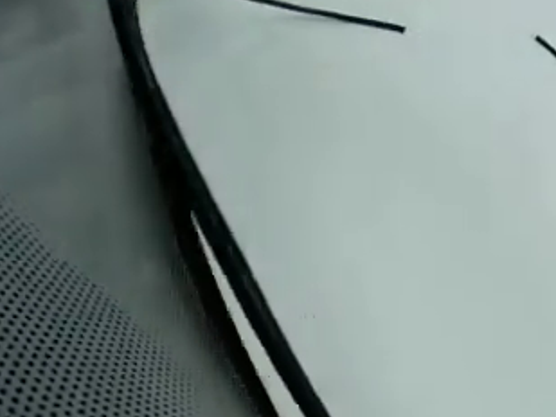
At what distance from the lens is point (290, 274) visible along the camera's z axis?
0.201 m

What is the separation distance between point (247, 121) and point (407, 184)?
0.115m

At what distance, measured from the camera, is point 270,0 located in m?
0.348

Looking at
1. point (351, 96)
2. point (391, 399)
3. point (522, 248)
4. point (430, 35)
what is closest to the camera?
point (391, 399)

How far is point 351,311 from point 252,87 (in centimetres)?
18.0

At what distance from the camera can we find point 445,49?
1.025 feet

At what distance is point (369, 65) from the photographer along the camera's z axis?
0.292 metres

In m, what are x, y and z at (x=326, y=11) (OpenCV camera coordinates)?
(0.035, -0.195, 0.336)

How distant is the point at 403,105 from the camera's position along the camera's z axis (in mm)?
268

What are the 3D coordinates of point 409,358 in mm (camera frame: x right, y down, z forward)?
(66, 76, 174)

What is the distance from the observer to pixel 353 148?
245 mm

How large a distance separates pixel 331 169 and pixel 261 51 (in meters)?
0.137

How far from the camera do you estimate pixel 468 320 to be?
18.3 centimetres

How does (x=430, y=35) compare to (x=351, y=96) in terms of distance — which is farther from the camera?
(x=430, y=35)

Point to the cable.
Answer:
(222, 239)

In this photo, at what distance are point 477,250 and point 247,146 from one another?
0.159 metres

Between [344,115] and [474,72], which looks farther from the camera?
[474,72]

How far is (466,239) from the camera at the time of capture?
209 millimetres
